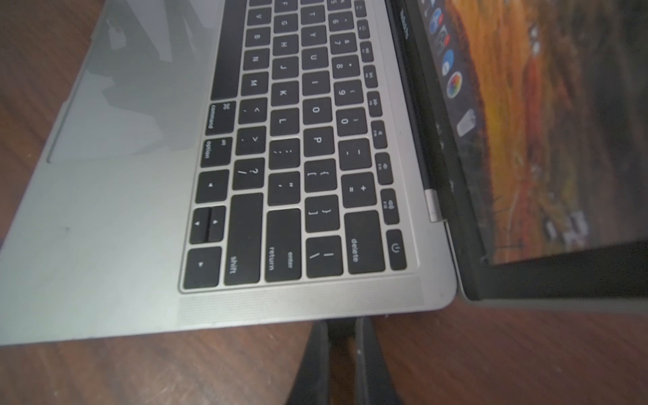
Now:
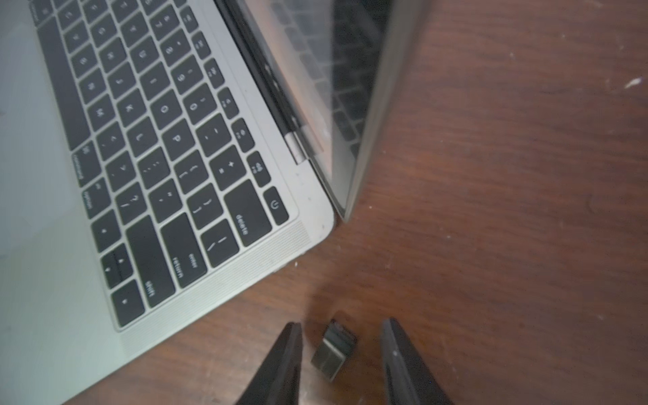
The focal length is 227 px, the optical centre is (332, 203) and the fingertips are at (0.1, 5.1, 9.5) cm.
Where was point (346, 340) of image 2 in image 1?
out of view
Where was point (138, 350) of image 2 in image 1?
[193, 323]
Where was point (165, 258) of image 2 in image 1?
[262, 242]
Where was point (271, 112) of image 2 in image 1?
[419, 162]
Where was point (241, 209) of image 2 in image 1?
[359, 235]
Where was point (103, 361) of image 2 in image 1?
[150, 317]
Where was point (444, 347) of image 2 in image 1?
out of view
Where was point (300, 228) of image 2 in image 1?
[416, 285]
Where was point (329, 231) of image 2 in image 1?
[447, 303]
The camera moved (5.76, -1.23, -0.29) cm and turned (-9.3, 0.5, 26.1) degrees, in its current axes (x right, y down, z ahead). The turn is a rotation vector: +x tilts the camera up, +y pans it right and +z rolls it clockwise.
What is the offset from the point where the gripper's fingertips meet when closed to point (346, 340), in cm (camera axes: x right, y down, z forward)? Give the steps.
Same point in image 1: out of view, so can't triangulate
Depth ≈ 9.9 cm
Right of the camera ≈ 0.6 cm
Down from the camera ≈ 5.6 cm
From the fingertips = (right, down, depth) − fingertips = (0.6, 5.6, 9.9) − (0.1, 5.1, 9.5) = (0.5, 0.5, 0.4) cm
Would the fingertips close on that exact spot? yes
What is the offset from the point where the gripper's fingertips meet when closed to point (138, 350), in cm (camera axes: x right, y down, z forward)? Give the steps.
Same point in image 1: (193, 323)
Lens distortion: small
Without the rotation = (193, 323) rotated by (9.3, -0.5, -26.1) degrees = (256, 325)
Shift in x = 256 − 138 = 118 px
Pixels from centre = 256 − 332 = -76 px
Depth = (focal length × move right − pixels from centre × move ahead) ÷ shift = (227 × 5.76 − (-76) × (-0.29)) ÷ 118 = (1307.52 − 22.04) ÷ 118 = 1285.48 ÷ 118 = 10.9 cm
Right of the camera ≈ -9.4 cm
Down from the camera ≈ 6.6 cm
From the fingertips = (right, down, depth) − fingertips = (-9.4, 6.6, 10.9) − (0.1, 5.1, 9.5) = (-9.5, 1.5, 1.4) cm
Would the fingertips close on that exact spot? no
